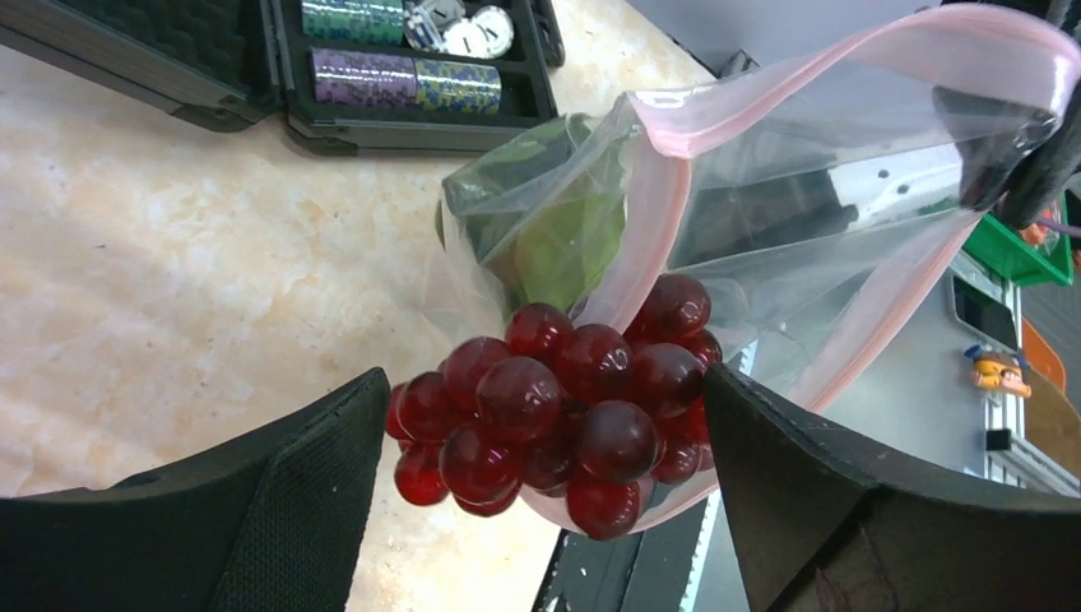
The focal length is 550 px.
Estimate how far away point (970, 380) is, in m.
0.717
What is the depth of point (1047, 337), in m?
2.625
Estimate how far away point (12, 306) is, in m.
0.305
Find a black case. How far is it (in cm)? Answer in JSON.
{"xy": [245, 66], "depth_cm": 35.4}
